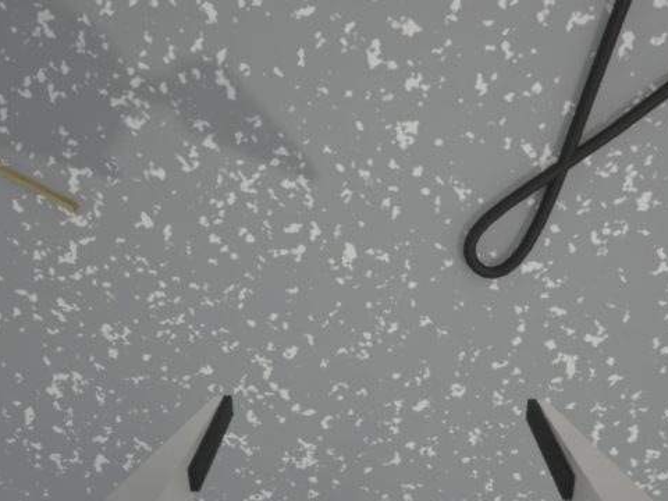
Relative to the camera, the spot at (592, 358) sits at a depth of 9 inches.
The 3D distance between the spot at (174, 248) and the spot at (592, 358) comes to 8 inches.
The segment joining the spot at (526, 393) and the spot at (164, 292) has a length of 7 inches.
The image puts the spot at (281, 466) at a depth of 11 inches.
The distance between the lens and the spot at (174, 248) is 10 inches.
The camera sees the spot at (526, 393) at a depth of 10 inches.
